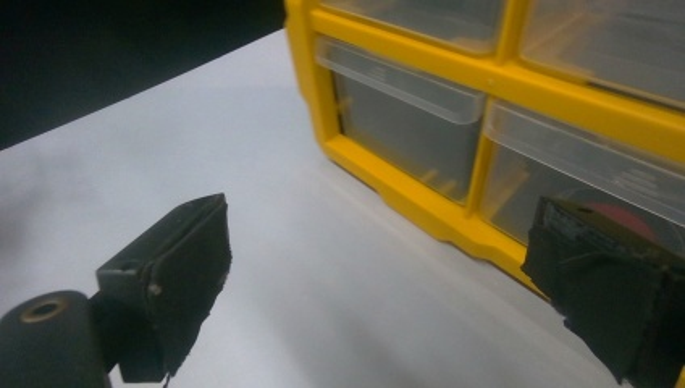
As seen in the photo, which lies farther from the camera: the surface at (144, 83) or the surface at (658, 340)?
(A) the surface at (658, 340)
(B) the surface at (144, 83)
(B)
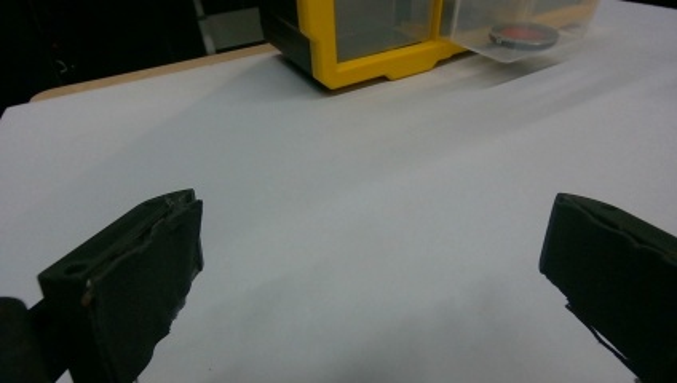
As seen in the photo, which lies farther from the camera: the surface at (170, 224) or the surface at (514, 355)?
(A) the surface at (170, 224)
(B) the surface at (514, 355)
(B)
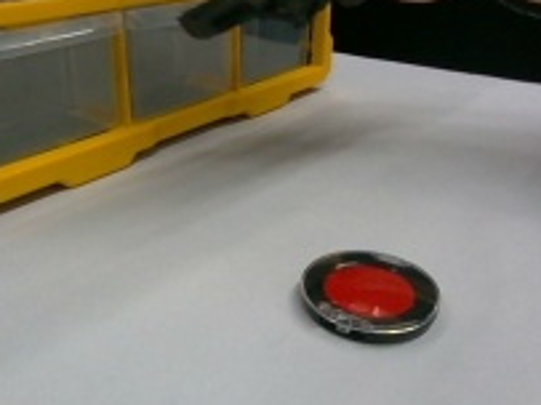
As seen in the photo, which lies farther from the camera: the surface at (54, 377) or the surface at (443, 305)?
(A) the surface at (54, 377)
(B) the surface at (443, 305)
(B)
